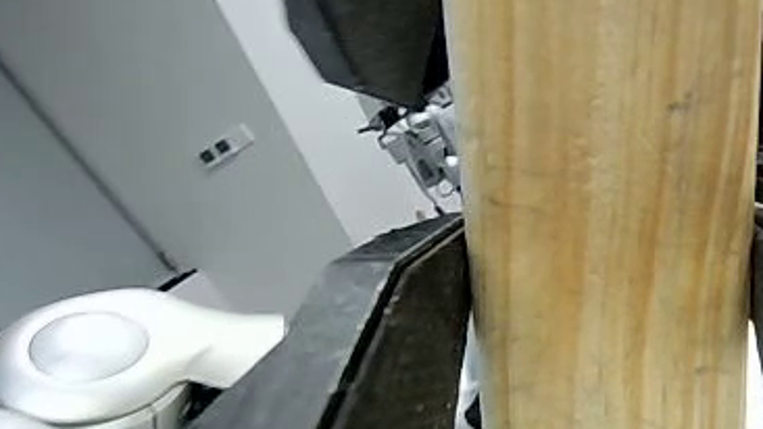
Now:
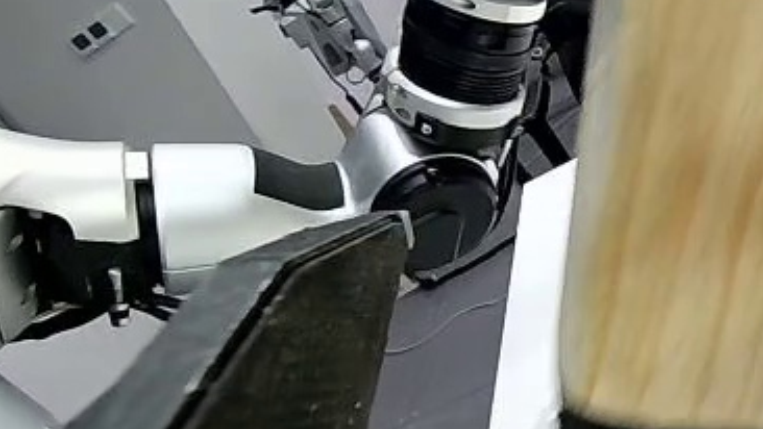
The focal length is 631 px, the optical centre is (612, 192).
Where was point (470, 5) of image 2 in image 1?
moved
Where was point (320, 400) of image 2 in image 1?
on the gripper
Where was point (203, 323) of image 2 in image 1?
on the gripper
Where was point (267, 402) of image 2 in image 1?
on the gripper
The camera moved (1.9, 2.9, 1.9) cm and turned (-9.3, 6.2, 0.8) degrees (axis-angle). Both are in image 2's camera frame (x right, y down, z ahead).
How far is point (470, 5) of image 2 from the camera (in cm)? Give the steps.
Match in image 1: it moved, so can't triangulate
Depth ≈ 28.0 cm
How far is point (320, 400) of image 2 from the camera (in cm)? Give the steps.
Match in image 1: it moves with the camera, so can't triangulate
Depth ≈ 7.3 cm
